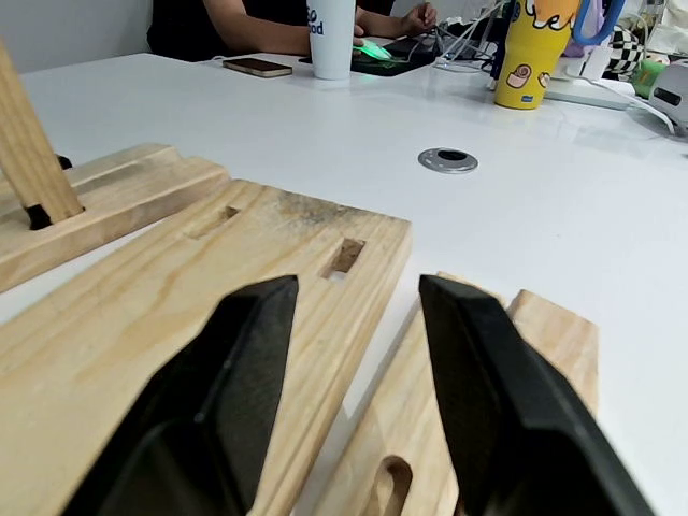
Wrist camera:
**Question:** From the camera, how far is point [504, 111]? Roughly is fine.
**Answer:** About 48 centimetres.

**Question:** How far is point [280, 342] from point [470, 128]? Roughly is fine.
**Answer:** About 42 centimetres.

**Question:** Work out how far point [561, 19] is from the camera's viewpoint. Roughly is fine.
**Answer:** About 41 centimetres.

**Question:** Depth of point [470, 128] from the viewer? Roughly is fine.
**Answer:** About 41 centimetres.

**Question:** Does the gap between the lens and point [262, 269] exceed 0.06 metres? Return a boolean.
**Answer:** True

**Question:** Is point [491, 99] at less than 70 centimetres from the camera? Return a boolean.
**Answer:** True

